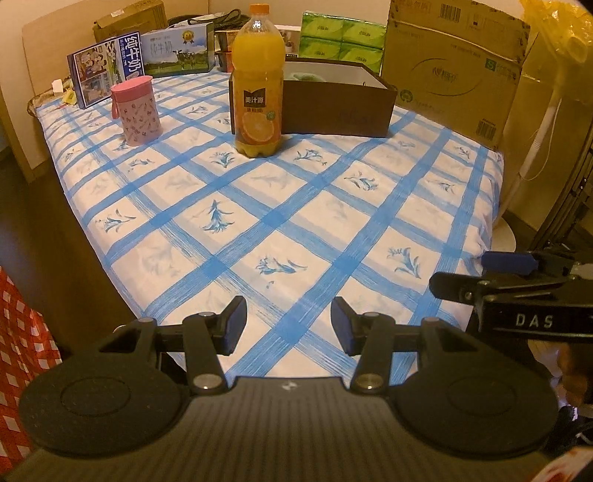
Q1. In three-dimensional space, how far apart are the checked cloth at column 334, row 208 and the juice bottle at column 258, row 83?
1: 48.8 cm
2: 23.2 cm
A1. 2: 23.2 cm

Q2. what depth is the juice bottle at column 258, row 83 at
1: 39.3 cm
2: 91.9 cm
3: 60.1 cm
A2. 1: 39.3 cm

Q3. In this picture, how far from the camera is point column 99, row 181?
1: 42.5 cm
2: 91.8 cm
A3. 1: 42.5 cm

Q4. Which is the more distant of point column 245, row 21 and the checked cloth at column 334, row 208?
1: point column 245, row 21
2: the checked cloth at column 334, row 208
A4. 1: point column 245, row 21

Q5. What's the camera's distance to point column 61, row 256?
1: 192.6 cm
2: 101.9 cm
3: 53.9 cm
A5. 2: 101.9 cm

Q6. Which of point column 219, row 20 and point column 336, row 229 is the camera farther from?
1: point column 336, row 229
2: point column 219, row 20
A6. 2: point column 219, row 20

